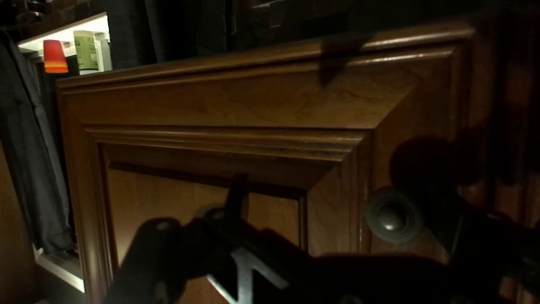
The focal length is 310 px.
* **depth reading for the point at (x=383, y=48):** 16.1cm
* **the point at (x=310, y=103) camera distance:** 19.0cm
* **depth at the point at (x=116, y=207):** 36.0cm
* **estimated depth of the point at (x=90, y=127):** 35.2cm
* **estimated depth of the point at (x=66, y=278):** 147.1cm
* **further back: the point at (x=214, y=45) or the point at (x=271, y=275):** The point at (x=214, y=45)
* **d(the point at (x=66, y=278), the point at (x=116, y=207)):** 146.7cm
